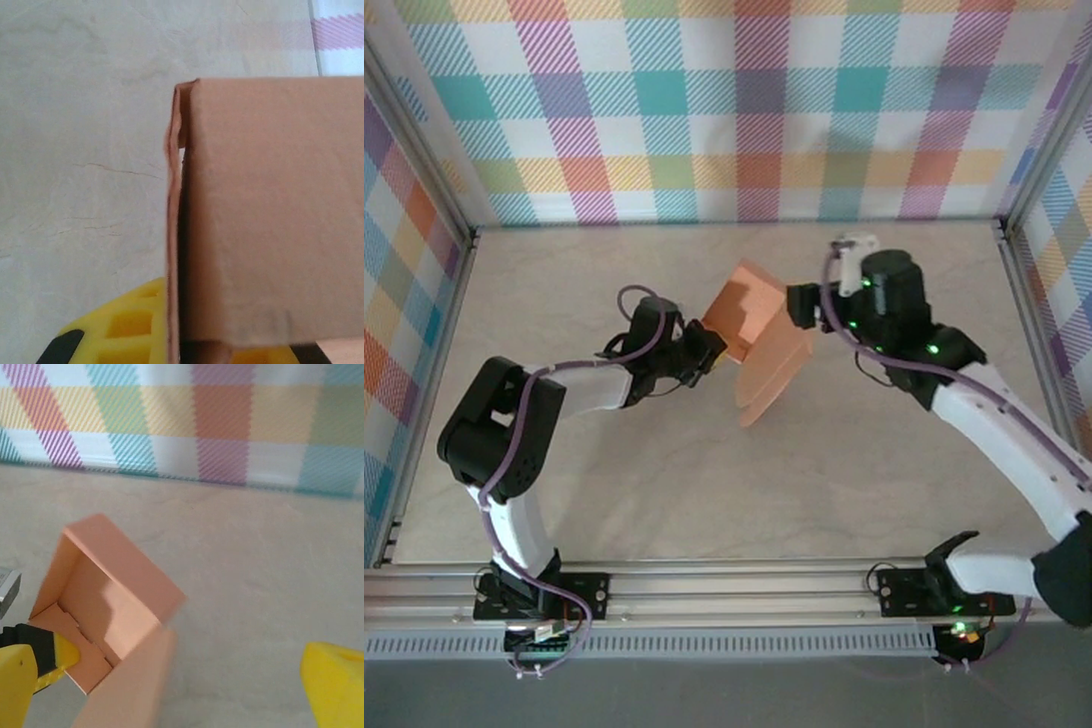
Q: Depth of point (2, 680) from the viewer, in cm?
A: 7.4 cm
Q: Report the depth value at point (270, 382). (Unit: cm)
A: 41.1 cm
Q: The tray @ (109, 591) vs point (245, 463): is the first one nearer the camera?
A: Yes
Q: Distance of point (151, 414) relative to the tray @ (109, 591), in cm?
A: 34.8 cm
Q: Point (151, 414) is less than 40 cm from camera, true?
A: No
